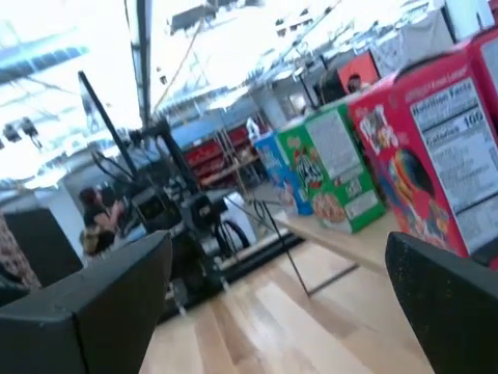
What translation of the gripper, in its own frame, lands the fingertips on the red box at <422, 121>, in centimeters? Use a full sentence. -> I can touch the red box at <422, 121> with my fingertips by moving 8 cm right, 3 cm up and 8 cm forward.
Check whether the end effector's approach axis comes within 3 cm of the green box at <315, 139>. -> No
How far is it, along the gripper's heading, from the fingertips to the green box at <315, 139>, in centimeters? Use a full sentence. -> The axial distance from the jaws to the green box at <315, 139> is 21 cm.
